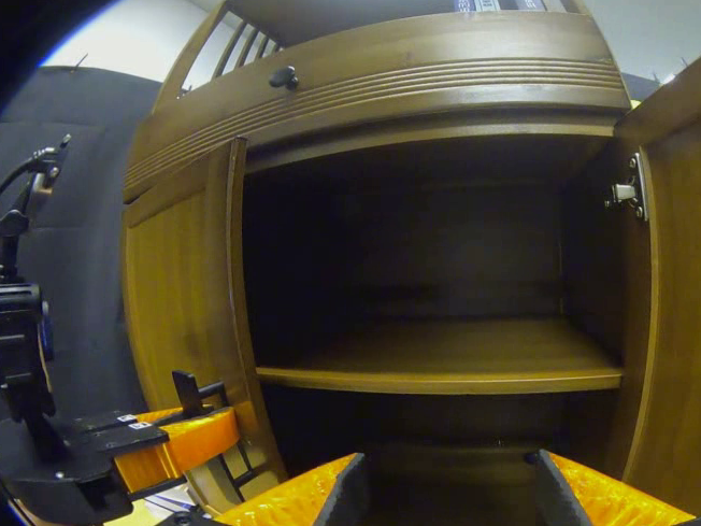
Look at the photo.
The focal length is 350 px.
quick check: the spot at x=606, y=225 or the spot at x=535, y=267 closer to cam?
The spot at x=606, y=225.

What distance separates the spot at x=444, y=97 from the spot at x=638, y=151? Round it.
About 6 in.

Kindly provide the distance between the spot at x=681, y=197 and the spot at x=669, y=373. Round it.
About 5 in.

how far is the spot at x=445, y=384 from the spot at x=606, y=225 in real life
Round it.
About 9 in.

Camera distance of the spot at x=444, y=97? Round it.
About 9 in.

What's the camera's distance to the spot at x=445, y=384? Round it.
About 10 in.

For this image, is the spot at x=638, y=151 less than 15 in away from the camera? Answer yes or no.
Yes.

